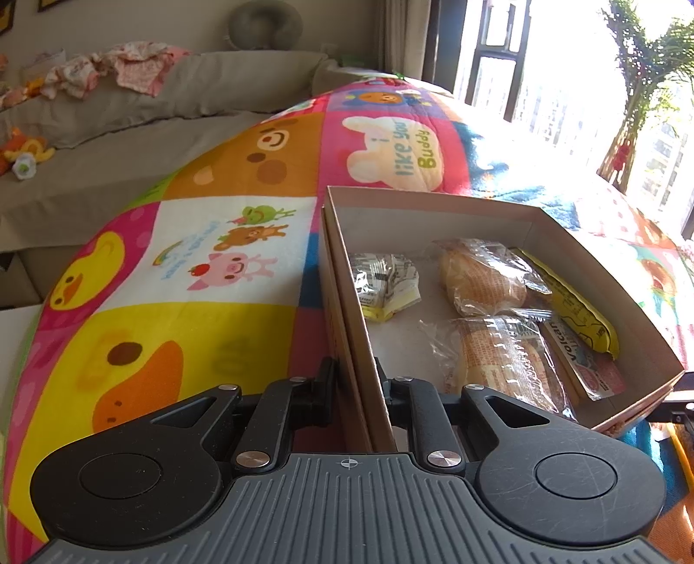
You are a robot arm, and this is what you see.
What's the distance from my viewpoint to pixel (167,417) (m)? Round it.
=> The depth is 0.07 m.
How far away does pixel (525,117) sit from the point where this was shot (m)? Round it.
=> Maybe 2.43 m.
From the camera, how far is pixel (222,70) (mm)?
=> About 1002 mm.
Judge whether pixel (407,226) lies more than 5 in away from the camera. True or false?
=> True
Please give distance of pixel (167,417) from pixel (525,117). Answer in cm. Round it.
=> approx 331 cm
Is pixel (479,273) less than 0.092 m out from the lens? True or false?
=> False
